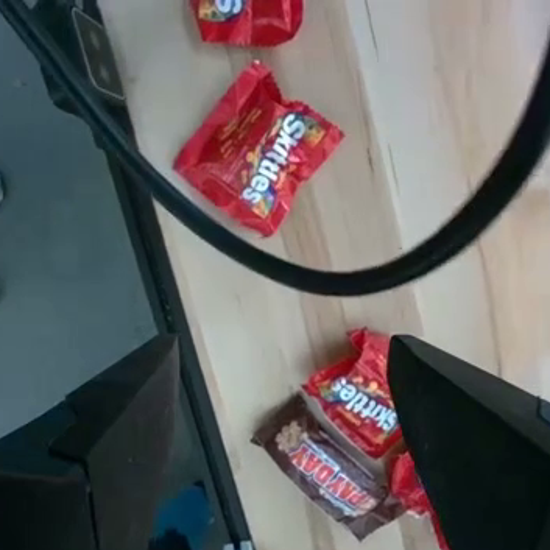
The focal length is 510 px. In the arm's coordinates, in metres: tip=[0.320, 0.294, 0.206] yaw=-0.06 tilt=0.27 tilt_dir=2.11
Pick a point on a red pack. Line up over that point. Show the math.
Red pack: pixel (264, 141)
Going straight down, the gripper lands at: (318, 261)
Offset right in the image ≈ -0.032 m
Offset up in the image ≈ 0.069 m
Image right, in the arm's axes = (cos(yaw), sin(yaw)) = (cos(-0.06), sin(-0.06)) = (0.998, -0.060)
Image up, in the arm's axes = (-sin(yaw), cos(yaw)) = (0.060, 0.998)
Move = offset right * image right + offset up * image up = -0.032 * (0.998, -0.060) + 0.069 * (0.060, 0.998) = (-0.028, 0.071) m
Goal = tip + move = (0.320, 0.294) + (-0.028, 0.071) = (0.292, 0.365) m
Length of the move = sqrt((-0.028)^2 + 0.071^2) = 0.076 m
Lined up before moving (within 0.02 m)? 0.076 >= 0.02, so no
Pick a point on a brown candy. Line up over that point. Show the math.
Brown candy: pixel (331, 477)
Going straight down, the gripper lands at: (318, 261)
Offset right in the image ≈ 0.011 m
Offset up in the image ≈ -0.129 m
Image right, in the arm's axes = (cos(yaw), sin(yaw)) = (cos(-0.06), sin(-0.06)) = (0.998, -0.060)
Image up, in the arm's axes = (-sin(yaw), cos(yaw)) = (0.060, 0.998)
Move = offset right * image right + offset up * image up = 0.011 * (0.998, -0.060) + (-0.129) * (0.060, 0.998) = (0.003, -0.129) m
Goal = tip + move = (0.320, 0.294) + (0.003, -0.129) = (0.323, 0.165) m
Length of the move = sqrt(0.003^2 + (-0.129)^2) = 0.129 m
Lined up before moving (within 0.02 m)? 0.129 >= 0.02, so no
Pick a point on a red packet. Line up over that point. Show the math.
Red packet: pixel (348, 387)
Going straight down, the gripper lands at: (318, 261)
Offset right in the image ≈ 0.019 m
Offset up in the image ≈ -0.072 m
Image right, in the arm's axes = (cos(yaw), sin(yaw)) = (cos(-0.06), sin(-0.06)) = (0.998, -0.060)
Image up, in the arm's axes = (-sin(yaw), cos(yaw)) = (0.060, 0.998)
Move = offset right * image right + offset up * image up = 0.019 * (0.998, -0.060) + (-0.072) * (0.060, 0.998) = (0.015, -0.073) m
Goal = tip + move = (0.320, 0.294) + (0.015, -0.073) = (0.335, 0.221) m
Length of the move = sqrt(0.015^2 + (-0.073)^2) = 0.075 m
Lined up before moving (within 0.02 m)? 0.075 >= 0.02, so no
